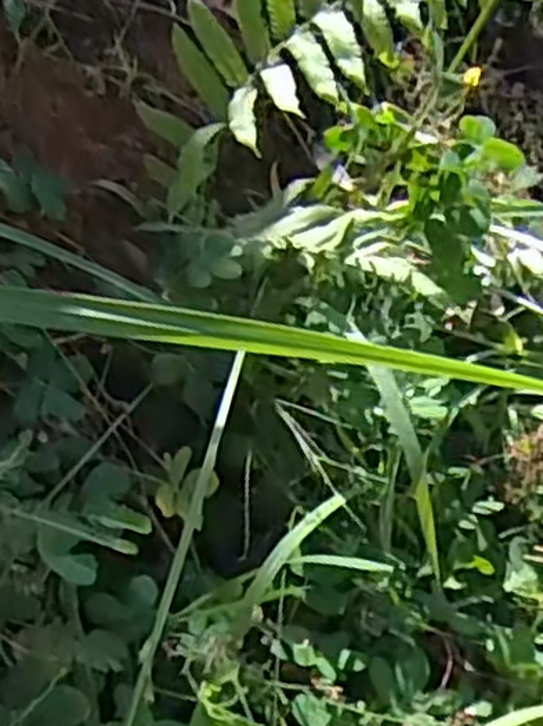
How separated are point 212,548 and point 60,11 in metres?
0.406

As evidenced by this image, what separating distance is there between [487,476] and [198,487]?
0.251m

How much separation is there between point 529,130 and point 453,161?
533 millimetres

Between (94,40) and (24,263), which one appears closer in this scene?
(24,263)

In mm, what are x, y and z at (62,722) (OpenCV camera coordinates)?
(-98, 170, 436)

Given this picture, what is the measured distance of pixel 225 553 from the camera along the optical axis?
23.76 inches

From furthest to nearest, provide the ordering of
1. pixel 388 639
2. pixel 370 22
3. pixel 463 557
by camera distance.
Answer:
pixel 463 557 → pixel 388 639 → pixel 370 22

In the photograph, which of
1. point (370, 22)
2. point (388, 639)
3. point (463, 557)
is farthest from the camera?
point (463, 557)

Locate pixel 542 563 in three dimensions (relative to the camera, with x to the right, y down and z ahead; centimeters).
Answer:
(19.9, 14.7, 67.0)

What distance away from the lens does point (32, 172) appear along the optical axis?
1.869 feet

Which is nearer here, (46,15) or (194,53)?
(194,53)

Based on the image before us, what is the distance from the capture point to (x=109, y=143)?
65.1 centimetres

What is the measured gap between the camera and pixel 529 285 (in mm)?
740

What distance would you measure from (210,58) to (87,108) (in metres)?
0.111

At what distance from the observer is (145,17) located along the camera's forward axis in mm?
744

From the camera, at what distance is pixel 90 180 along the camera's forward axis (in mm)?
624

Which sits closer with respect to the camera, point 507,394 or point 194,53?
point 194,53

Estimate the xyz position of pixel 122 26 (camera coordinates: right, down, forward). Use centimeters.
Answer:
(-11.4, -25.7, 72.4)

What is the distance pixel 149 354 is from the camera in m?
0.592

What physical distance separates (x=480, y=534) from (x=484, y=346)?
5.62 inches

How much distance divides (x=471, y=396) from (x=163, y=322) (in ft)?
1.640

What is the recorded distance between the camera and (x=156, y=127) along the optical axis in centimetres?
63.9

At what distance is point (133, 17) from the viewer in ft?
2.407
